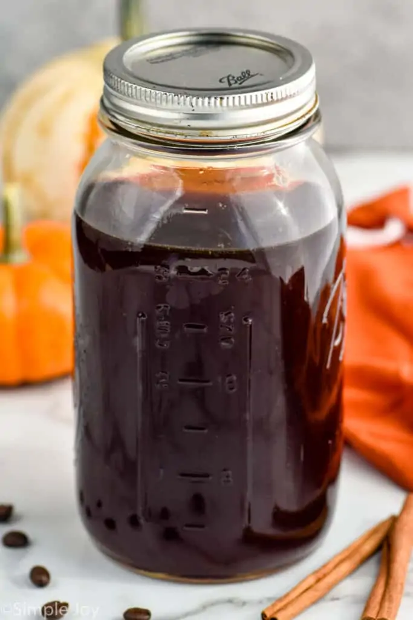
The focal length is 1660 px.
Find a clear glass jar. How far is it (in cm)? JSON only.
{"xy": [207, 343], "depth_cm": 56.5}
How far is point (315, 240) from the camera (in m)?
0.569
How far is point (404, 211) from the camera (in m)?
0.802
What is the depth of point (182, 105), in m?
0.536
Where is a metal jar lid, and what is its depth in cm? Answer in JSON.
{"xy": [208, 86], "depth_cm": 54.8}
